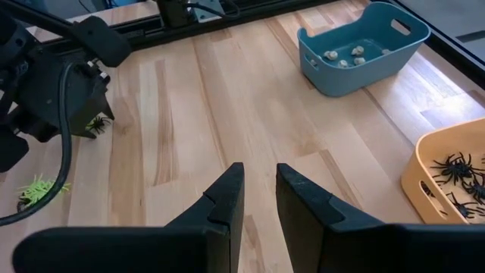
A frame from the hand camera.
Q1. I'd like to know the vertical offset, gripper frame, from my fingers' line to the blue tray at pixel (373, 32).
[A] up 7.0 centimetres [B] down 7.0 centimetres
A1. A

Q2. how far till the fingertips are even with the spiky black spider at pixel (457, 169)
[A] 26.4 centimetres [B] 12.8 centimetres
A2. B

Q3. what's the side-to-side gap from the fingers to the spiky black spider at pixel (457, 169)
[A] left 21.3 centimetres [B] right 21.3 centimetres
A3. B

Q4. Identify whether the blue tray is left or right of the gripper in the image.
[A] left [B] right
A4. B

